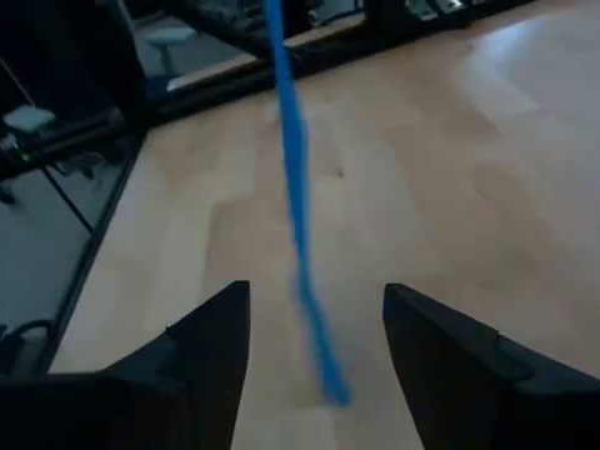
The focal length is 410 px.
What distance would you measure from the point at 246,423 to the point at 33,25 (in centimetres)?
169.1

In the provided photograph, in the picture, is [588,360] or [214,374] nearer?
[214,374]

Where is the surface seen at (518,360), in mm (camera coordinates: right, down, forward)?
(35, 22, 66)

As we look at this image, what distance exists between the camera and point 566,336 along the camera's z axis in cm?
20.6

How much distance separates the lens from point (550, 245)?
0.812 feet

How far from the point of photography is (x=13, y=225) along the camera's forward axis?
2150 millimetres

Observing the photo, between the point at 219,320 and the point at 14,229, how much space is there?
256.5 centimetres

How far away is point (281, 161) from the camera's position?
15.95 inches

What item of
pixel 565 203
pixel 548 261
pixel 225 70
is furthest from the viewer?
pixel 225 70

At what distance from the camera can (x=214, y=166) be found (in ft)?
1.432

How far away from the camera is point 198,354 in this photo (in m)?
0.065

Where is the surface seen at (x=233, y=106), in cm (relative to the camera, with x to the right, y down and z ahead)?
(-9.1, -15.9, 54.2)

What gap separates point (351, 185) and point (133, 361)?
11.66 inches

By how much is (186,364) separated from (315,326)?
194 mm

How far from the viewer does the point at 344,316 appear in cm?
25.1

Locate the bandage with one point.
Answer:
(294, 214)

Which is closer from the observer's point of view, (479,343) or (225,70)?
(479,343)

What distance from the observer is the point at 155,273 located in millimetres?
333
